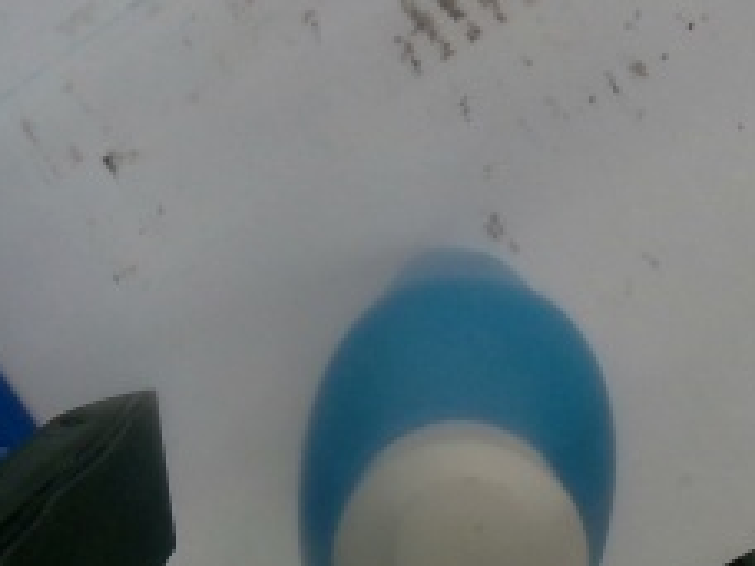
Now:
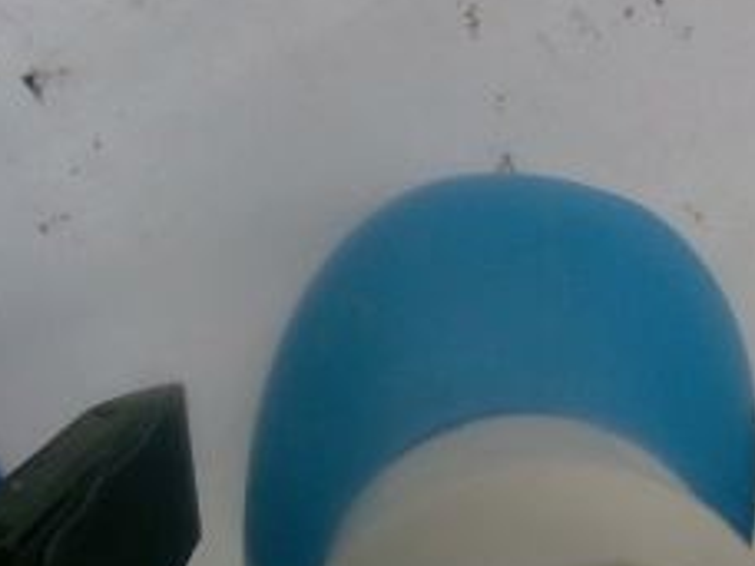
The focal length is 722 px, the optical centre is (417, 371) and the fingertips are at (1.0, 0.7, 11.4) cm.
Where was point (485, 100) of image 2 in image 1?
[475, 174]
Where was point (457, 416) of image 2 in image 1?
[431, 421]
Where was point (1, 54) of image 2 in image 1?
[85, 140]
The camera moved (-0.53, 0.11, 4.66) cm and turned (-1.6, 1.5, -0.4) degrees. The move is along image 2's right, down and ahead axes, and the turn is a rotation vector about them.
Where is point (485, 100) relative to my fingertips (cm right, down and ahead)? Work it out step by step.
Match in image 1: (475, 174)
Lens distortion: small
Corrected for the turn = (475, 174) rotated by (1.6, -1.5, 0.4) degrees = (458, 153)
Parallax in y = 153 - 100 = 53 px
Pixels from centre = 153 - 371 = -218 px
Depth = (focal length · move down - pixels from centre · move ahead) / parallax = (722 · 0.11 - (-218) · 4.66) / 53 = (79.42 - (-1015.88)) / 53 = 1095.3 / 53 = 20.7 cm
Right of the camera = (x - centre x) · depth / focal length = (485 - 417) · 20.7 / 722 = 1.9 cm
Down from the camera = (y - centre y) · depth / focal length = (100 - 371) · 20.7 / 722 = -7.8 cm
Offset = (right, down, depth) - fingertips = (1.9, -7.8, 20.7) - (1.0, 0.7, 11.4) = (0.9, -8.5, 9.3) cm
If I closed now, would that point be between the fingertips? no
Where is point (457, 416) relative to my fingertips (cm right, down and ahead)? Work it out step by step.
Match in image 1: (431, 421)
Lens distortion: small
Corrected for the turn = (431, 421) rotated by (1.6, -1.5, 0.4) degrees = (412, 401)
Parallax in x = 412 - 457 = -45 px
Pixels from centre = 412 - 417 = -5 px
Depth = (focal length · move right - pixels from centre · move ahead) / parallax = (722 · (-0.53) - (-5) · 4.66) / (-45) = (-382.66 - (-23.3)) / (-45) = -359.36 / (-45) = 8.0 cm
Right of the camera = (x - centre x) · depth / focal length = (457 - 417) · 8.0 / 722 = 0.4 cm
Down from the camera = (y - centre y) · depth / focal length = (416 - 371) · 8.0 / 722 = 0.5 cm
Offset = (right, down, depth) - fingertips = (0.4, 0.5, 8.0) - (1.0, 0.7, 11.4) = (-0.6, -0.2, -3.4) cm
If I closed now, would that point be between the fingertips? maybe
